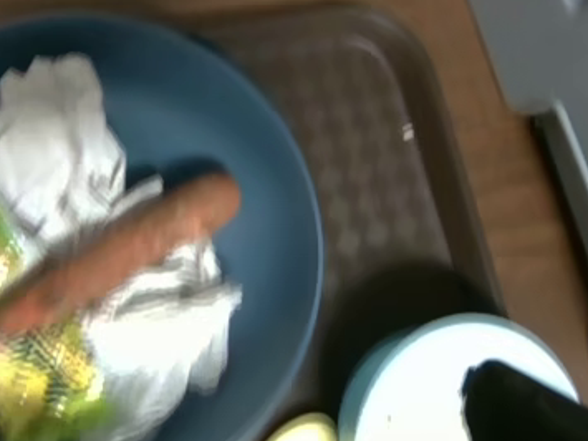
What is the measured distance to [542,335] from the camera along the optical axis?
333 mm

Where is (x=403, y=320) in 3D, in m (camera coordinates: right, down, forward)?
(0.057, 0.054, 0.303)

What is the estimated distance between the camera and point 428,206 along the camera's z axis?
31.4 centimetres

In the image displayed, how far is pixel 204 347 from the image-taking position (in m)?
0.24

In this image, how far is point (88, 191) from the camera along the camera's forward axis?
0.735 ft

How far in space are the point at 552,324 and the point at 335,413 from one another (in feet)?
0.46

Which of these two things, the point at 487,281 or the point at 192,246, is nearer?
the point at 192,246

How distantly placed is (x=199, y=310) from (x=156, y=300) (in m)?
0.02

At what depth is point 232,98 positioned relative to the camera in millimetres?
237

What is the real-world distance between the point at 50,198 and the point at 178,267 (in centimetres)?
6.4

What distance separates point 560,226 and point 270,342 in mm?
201

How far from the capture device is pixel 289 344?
9.45 inches

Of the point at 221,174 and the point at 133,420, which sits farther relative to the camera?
the point at 221,174

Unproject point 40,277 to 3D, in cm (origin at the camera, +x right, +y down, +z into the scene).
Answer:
(-10.4, 2.4, 20.9)

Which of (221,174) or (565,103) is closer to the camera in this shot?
(221,174)

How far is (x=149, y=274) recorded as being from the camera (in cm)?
23.5

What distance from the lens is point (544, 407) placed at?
81 millimetres
